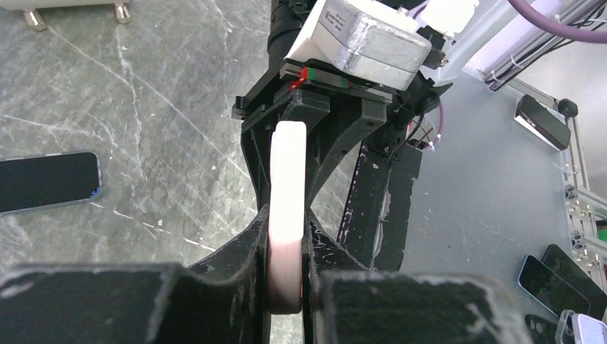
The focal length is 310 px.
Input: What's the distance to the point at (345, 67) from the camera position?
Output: 0.129 meters
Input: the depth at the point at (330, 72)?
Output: 0.180 meters
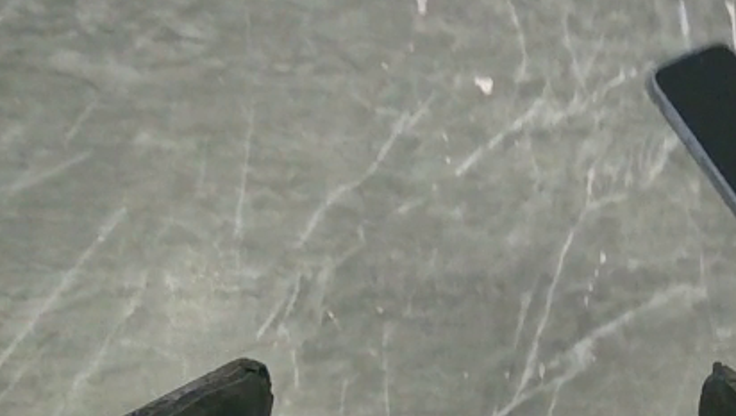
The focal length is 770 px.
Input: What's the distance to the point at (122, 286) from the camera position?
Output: 0.430 meters
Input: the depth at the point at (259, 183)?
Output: 0.461 meters
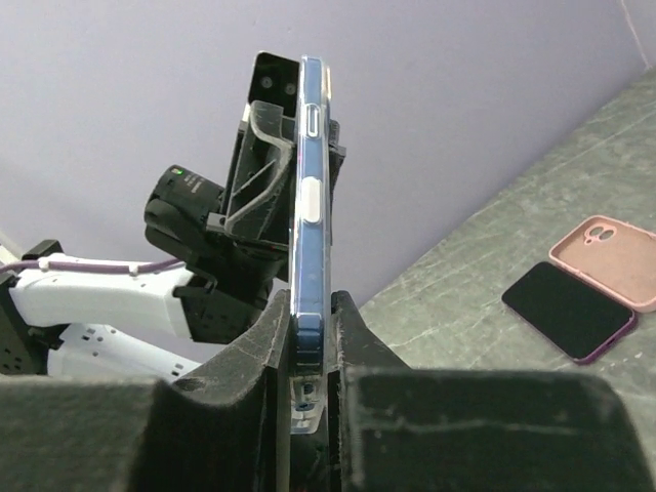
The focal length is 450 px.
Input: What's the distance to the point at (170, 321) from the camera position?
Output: 0.407 meters
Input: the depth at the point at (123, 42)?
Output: 0.644 meters
